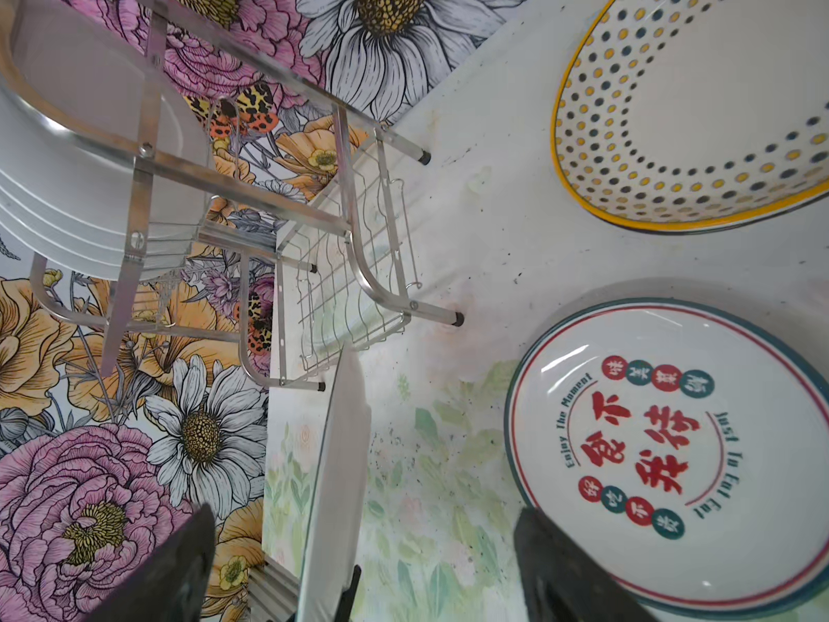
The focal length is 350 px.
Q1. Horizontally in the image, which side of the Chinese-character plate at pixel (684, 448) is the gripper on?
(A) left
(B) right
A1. (A) left

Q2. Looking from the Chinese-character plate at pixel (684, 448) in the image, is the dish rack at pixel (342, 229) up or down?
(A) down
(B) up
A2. (B) up

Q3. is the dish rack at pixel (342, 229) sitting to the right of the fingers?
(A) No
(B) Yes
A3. (A) No

